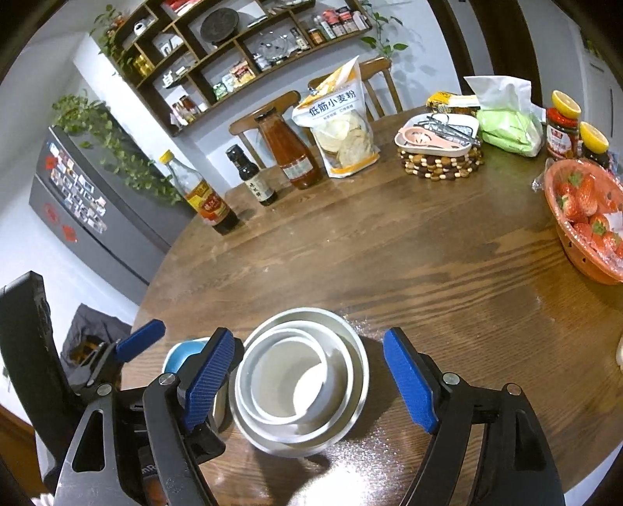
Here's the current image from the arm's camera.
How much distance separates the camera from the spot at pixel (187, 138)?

123.6 cm

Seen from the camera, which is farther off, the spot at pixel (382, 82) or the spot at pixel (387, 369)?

The spot at pixel (382, 82)

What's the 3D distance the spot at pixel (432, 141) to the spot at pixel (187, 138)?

147.5 cm

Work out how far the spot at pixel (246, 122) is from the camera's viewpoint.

107.8 cm

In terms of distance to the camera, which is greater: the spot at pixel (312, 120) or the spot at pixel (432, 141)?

The spot at pixel (312, 120)

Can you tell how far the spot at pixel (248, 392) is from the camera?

18.5 cm

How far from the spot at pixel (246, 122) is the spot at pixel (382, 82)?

80.0 cm

